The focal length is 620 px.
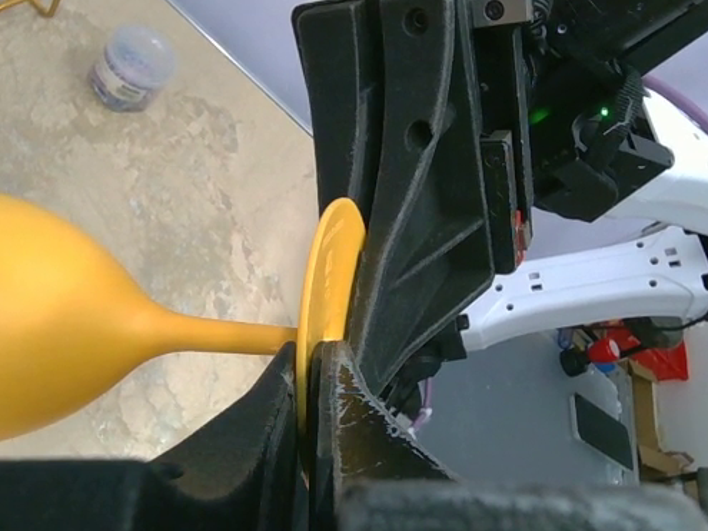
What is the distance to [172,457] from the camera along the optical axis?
8.3 centimetres

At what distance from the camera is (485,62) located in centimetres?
20.4

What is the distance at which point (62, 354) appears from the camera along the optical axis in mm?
161

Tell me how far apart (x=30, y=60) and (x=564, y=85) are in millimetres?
448

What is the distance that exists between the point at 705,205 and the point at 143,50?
0.455 metres

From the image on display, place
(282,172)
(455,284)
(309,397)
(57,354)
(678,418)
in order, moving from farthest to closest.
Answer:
(678,418) > (282,172) > (455,284) > (57,354) > (309,397)

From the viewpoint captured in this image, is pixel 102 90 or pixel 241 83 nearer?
pixel 102 90

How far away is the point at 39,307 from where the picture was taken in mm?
158

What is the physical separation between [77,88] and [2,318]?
44.3 cm

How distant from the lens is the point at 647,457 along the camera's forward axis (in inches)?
93.34

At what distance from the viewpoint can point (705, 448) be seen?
8.048 ft

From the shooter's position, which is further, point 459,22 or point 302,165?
point 302,165

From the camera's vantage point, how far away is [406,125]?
18.3 centimetres

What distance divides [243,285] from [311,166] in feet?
0.650

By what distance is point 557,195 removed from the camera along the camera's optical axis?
30.9 cm

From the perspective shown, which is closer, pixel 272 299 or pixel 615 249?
pixel 615 249

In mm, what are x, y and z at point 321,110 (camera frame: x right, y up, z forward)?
(-11, 50, 196)

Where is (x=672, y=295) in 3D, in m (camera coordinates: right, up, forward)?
(0.239, -0.022, 0.459)

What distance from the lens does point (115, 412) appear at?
17.49 inches

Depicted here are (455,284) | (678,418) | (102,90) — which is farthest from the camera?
(678,418)

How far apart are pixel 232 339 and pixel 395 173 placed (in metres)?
0.068

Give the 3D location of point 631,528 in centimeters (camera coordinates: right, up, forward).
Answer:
(1.5, -1.4, 3.3)

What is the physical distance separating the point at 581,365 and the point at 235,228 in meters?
0.562
